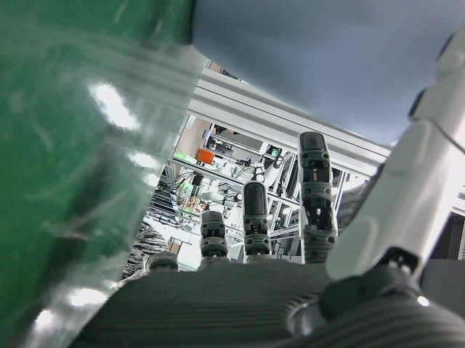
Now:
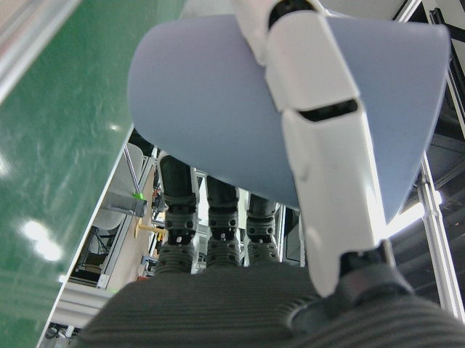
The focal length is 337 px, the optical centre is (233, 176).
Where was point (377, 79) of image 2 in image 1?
out of view
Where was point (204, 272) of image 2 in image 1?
on the gripper
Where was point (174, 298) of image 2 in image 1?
on the gripper
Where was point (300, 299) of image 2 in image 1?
on the gripper
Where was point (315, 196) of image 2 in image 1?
moved
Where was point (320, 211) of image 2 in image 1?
moved
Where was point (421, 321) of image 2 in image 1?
on the gripper
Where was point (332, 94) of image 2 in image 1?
out of view
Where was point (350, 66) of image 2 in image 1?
out of view
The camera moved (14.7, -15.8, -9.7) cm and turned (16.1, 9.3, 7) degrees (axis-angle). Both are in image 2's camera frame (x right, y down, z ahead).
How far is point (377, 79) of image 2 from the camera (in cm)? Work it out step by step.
In image 1: out of view, so can't triangulate
Depth by eye ~ 9.0 cm
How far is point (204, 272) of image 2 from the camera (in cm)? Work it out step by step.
In image 1: it moves with the camera, so can't triangulate
Depth by eye ~ 10.5 cm
